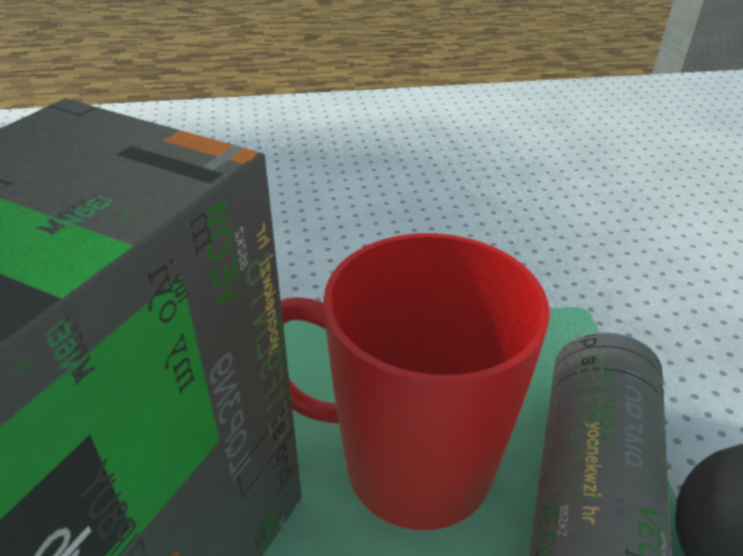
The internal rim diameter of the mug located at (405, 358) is 8.0 centimetres.
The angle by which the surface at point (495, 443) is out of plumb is 5 deg.
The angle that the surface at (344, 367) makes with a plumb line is 2 deg.
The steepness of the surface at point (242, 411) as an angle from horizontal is 90 deg.
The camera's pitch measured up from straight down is 51 deg.
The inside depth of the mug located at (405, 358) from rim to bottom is 10.6 centimetres.
